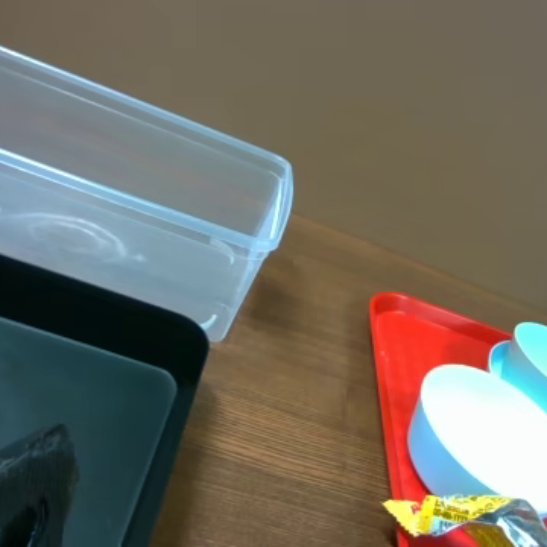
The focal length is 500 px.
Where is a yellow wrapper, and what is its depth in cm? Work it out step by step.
Position in the image: (497, 518)
Endpoints: (397, 521), (540, 521)
Apparent size = 540 - 397 = 143 px
True size ≈ 7.3 cm
Depth = focal length * true size / apparent size = 500 * 7.3 / 143 = 25.5 cm
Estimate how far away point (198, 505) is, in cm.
25.8
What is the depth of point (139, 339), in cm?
30.8
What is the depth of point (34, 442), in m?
0.083
